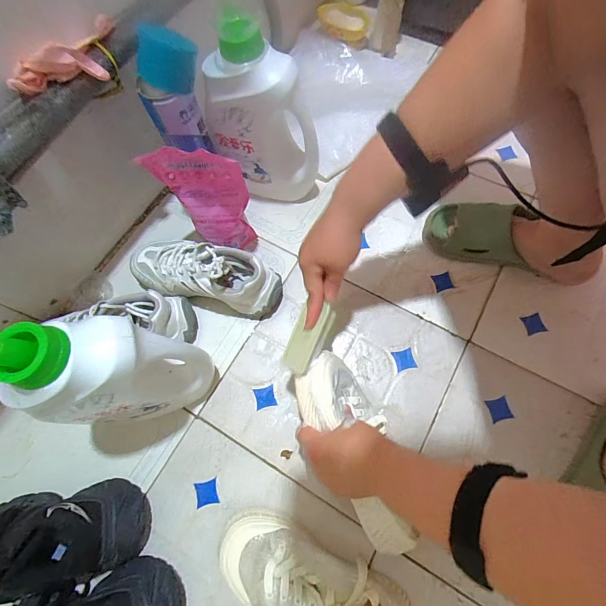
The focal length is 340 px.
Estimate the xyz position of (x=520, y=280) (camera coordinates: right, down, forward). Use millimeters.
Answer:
(355, -36, 547)

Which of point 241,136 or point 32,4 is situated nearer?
point 32,4

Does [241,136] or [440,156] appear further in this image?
[241,136]

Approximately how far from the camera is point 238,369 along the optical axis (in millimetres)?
520

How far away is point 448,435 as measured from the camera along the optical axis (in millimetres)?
471

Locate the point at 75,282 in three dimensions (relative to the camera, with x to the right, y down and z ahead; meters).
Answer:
(-0.377, -0.034, 0.555)

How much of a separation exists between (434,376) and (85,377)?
44.0cm

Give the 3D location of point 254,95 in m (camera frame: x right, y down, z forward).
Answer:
(-0.062, -0.263, 0.426)

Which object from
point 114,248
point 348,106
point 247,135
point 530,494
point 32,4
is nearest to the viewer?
point 530,494

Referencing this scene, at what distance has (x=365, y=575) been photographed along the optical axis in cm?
37.2

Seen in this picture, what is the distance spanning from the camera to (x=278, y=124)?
1.561 feet

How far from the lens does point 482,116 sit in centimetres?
27.1

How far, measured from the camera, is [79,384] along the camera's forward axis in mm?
295

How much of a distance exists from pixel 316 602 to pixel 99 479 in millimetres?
334

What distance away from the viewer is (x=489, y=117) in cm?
27.2

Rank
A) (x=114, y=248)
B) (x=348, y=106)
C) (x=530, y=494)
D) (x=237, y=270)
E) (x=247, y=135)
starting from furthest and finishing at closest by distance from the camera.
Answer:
(x=348, y=106)
(x=114, y=248)
(x=237, y=270)
(x=247, y=135)
(x=530, y=494)

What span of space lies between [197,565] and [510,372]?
1.666ft

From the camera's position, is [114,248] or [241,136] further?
[114,248]

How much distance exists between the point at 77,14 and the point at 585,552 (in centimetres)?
64.3

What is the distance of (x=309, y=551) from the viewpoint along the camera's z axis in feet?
1.265

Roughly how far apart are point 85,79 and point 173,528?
1.840ft

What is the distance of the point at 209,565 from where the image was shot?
433 millimetres

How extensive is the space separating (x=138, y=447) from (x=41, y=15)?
534mm
